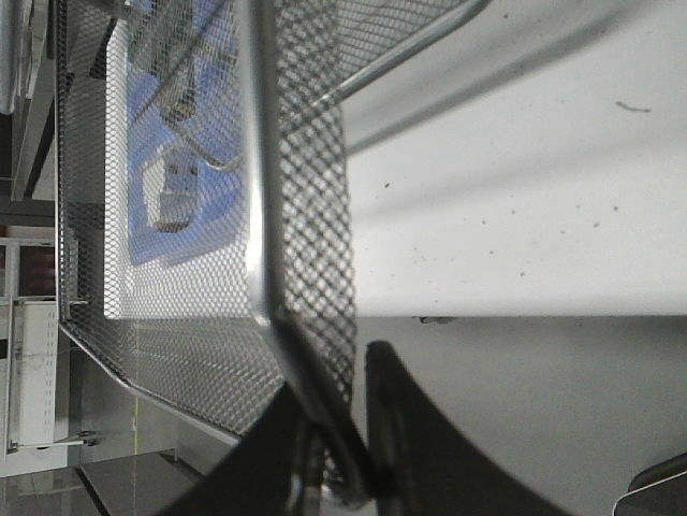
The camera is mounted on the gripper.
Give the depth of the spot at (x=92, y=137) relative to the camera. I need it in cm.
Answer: I'd estimate 30.3 cm.
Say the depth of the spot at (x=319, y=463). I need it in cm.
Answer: I'd estimate 8.7 cm.
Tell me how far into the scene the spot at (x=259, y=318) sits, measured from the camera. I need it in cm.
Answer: 7.6 cm.
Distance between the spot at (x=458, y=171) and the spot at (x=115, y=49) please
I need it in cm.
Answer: Straight line: 20.7 cm.
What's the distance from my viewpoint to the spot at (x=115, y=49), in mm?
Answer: Its depth is about 294 mm.
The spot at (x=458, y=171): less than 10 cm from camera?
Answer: no
